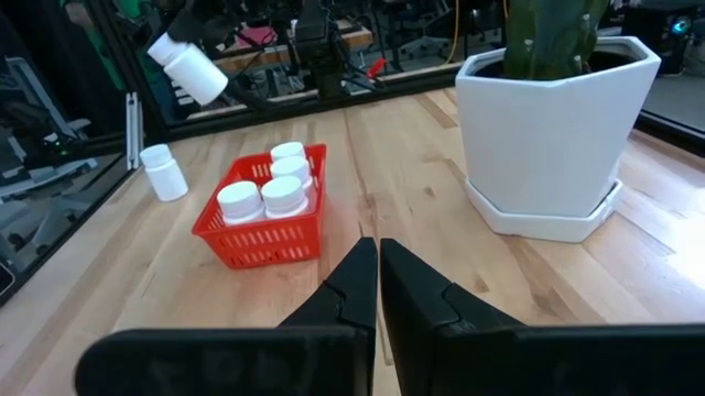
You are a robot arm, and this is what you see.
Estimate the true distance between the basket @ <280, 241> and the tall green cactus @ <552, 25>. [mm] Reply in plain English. About 265 millimeters.
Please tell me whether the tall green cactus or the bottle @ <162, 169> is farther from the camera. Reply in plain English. The bottle.
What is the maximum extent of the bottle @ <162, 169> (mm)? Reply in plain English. 76 millimeters.
